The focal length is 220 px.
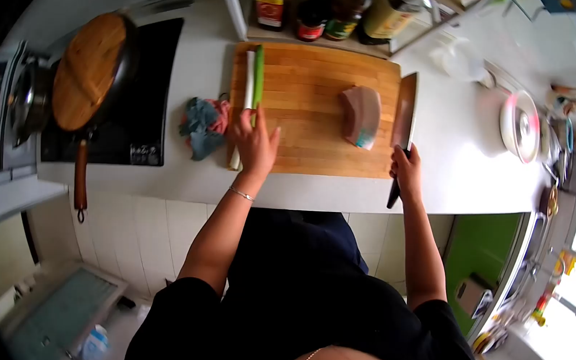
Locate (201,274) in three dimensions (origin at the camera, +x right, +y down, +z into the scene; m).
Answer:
(-0.133, 0.142, 0.297)

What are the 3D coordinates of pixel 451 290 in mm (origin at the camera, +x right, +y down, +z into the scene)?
(1102, 766, 1072)

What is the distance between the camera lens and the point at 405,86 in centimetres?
42.7

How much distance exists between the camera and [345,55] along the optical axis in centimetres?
48.3

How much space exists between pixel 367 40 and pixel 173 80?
50.7 cm

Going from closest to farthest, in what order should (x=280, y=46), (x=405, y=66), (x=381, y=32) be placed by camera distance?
(x=381, y=32) → (x=280, y=46) → (x=405, y=66)

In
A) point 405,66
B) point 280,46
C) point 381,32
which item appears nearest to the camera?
point 381,32

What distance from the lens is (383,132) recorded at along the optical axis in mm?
515

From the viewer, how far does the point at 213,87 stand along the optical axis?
0.502 m

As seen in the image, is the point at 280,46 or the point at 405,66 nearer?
the point at 280,46

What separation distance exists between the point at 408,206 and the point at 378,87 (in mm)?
317

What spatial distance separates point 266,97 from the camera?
493mm

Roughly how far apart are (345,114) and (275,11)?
288 millimetres

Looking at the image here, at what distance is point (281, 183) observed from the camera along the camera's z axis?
53.8cm

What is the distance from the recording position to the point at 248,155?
1.384 ft

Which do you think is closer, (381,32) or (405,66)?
(381,32)

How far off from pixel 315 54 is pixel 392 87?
0.220 metres

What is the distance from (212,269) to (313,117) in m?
0.394

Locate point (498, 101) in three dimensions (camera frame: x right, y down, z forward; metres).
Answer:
(0.768, -0.299, 0.497)

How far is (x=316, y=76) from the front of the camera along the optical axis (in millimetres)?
495

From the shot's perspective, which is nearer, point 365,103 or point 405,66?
point 365,103

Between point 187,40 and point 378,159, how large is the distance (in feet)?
1.996

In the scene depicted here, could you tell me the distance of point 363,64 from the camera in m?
0.489
